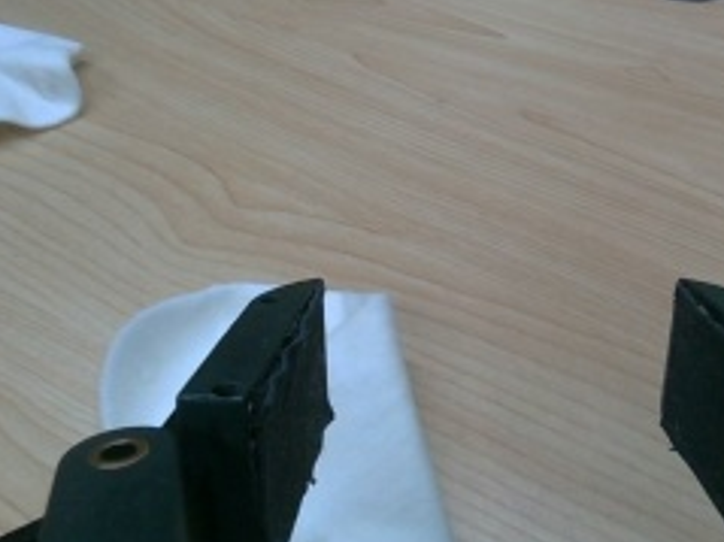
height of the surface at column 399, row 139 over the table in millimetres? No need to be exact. 0 millimetres
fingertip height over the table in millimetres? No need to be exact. 83 millimetres
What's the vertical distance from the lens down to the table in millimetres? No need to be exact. 174 millimetres
